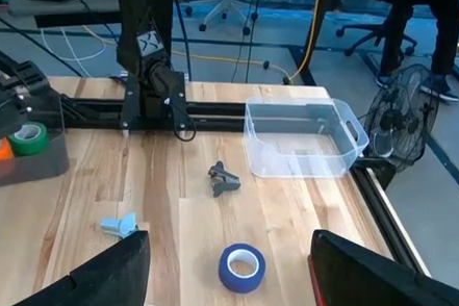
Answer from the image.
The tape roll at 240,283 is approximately 2.4 inches in width.
